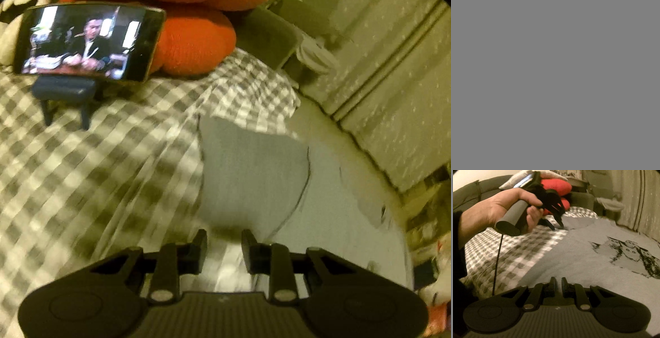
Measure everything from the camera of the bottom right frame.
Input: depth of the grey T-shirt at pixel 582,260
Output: ~22.3 centimetres.
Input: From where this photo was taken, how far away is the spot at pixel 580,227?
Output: ~36.0 centimetres.
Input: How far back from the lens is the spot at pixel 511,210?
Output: ~13.5 centimetres.
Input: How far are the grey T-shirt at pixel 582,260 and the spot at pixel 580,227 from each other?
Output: ~18.6 centimetres.
